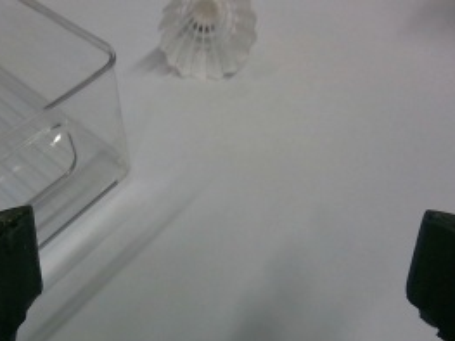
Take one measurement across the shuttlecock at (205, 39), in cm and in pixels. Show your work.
True size ≈ 6.4 cm
Opposite edges: (161, 39), (255, 39)
Apparent size = 255 − 161 = 94 px
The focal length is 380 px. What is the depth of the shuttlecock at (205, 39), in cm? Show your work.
Distance from the camera = focal length × true size ÷ apparent size = 380 × 6.4 ÷ 94 = 25.9 cm
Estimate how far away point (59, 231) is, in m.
0.20
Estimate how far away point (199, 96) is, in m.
0.26
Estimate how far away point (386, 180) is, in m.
0.23
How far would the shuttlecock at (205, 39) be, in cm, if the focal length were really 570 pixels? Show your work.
Distance from the camera = focal length × true size ÷ apparent size = 570 × 6.4 ÷ 94 = 38.8 cm
